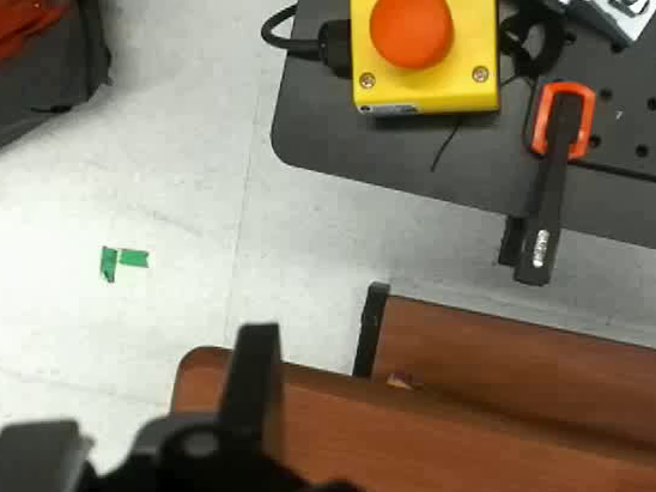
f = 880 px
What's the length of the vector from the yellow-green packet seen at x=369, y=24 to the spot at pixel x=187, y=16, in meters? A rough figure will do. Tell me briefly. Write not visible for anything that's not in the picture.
not visible
Give the depth of the table seen at x=366, y=451 relative to the camera. Measure in meters. A rough figure will do. Tell me briefly. Write not visible for anything that's not in the picture.
0.5 meters or so.
